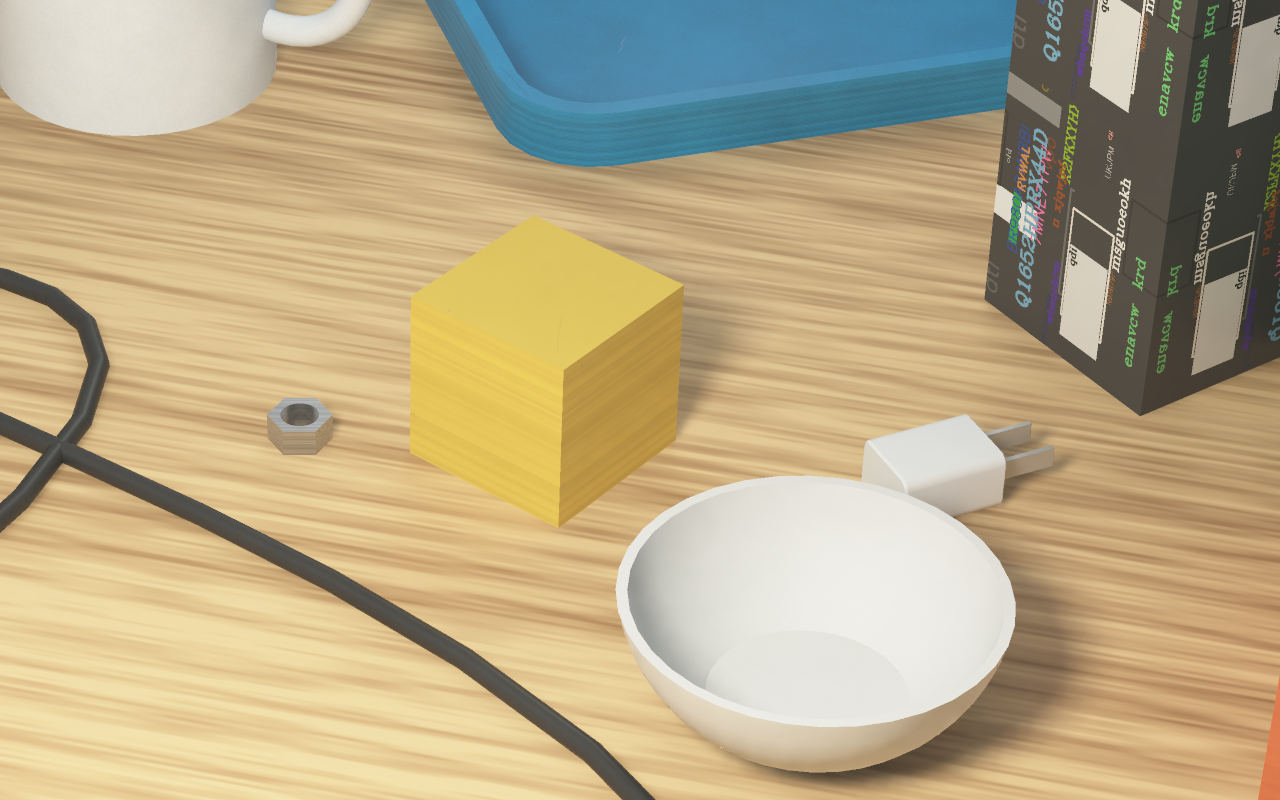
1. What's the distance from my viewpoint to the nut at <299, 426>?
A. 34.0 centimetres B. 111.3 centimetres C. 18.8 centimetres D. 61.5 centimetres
B.
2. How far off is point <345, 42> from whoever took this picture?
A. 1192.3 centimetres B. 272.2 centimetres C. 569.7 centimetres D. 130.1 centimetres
D.
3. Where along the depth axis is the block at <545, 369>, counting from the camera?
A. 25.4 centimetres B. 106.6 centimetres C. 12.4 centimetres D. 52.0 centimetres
B.
